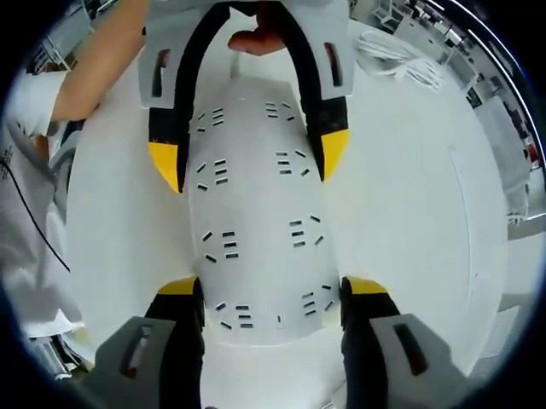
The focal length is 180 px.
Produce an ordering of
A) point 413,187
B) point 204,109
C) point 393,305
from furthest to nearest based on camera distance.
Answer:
point 413,187, point 204,109, point 393,305

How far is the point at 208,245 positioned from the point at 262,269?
0.036m

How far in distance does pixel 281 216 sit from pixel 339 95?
0.269ft

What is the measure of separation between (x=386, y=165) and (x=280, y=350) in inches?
7.86

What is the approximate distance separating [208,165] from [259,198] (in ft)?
0.138

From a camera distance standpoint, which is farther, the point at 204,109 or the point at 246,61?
the point at 246,61

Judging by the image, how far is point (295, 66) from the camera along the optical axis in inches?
3.42

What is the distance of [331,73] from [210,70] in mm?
161

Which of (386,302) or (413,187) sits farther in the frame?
(413,187)

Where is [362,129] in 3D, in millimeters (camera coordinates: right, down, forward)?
(94, -78, 160)

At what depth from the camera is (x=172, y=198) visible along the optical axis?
131mm

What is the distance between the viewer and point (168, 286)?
0.265ft

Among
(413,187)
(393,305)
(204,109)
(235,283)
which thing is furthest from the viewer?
(413,187)

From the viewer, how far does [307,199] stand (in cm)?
11.5

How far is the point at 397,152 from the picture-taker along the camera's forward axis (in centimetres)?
16.0

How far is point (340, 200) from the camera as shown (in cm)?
14.2

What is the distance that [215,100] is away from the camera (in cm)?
12.5

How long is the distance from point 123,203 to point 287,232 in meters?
0.149

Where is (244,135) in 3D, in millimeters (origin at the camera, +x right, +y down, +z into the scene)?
(-19, -47, 117)

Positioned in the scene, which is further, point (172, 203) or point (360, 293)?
point (172, 203)

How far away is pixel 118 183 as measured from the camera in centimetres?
12.8

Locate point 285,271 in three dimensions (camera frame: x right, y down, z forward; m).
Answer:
(0.008, 0.040, 0.100)

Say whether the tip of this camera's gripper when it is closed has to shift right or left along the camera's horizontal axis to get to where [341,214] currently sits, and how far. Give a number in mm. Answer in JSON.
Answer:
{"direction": "right", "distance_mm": 46}

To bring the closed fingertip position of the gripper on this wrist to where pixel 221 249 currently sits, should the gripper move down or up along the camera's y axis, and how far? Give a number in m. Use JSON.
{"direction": "up", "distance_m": 0.028}

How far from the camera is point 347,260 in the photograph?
132 millimetres

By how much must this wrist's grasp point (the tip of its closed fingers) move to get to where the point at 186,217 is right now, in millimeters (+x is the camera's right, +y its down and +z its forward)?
(-78, -44, 1)

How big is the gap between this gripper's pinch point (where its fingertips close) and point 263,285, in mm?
36
